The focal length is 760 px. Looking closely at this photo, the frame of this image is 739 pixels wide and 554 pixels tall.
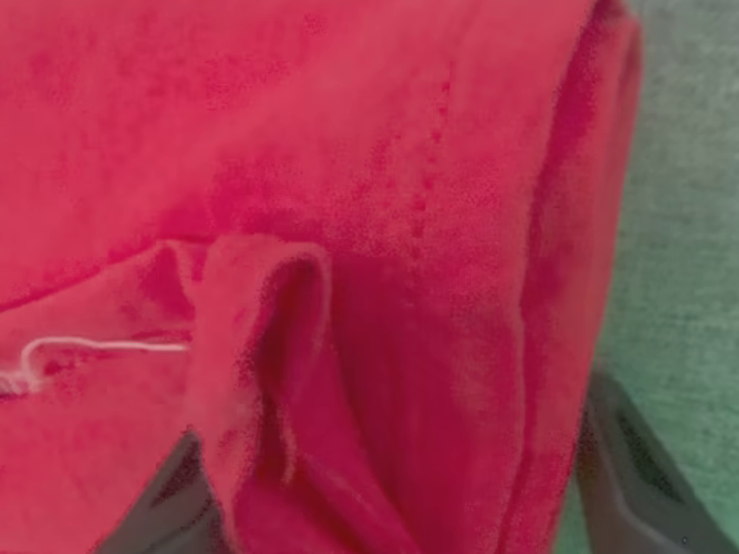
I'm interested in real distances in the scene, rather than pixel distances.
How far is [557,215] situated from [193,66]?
0.052 meters

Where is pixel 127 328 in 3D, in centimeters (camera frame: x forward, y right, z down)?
(10.3, -3.2, 0.7)

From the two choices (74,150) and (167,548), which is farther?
(74,150)

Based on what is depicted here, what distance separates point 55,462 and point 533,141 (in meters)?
0.081

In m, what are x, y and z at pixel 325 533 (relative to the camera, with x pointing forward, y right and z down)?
(0.092, -0.005, 0.031)

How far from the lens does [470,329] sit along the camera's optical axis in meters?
0.085

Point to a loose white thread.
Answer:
[95,346]

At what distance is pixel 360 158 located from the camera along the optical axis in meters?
0.088

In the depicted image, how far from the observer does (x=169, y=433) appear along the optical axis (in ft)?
0.338

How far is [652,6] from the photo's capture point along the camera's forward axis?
8.9cm

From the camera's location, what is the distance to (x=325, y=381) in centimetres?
9.2

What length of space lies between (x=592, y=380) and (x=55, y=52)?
0.280 feet

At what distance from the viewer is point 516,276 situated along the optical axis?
3.27 inches

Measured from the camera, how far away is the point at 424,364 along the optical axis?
0.088 metres

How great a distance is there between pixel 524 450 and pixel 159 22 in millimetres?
73

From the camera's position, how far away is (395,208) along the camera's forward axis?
8.7 cm

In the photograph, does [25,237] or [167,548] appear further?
[25,237]
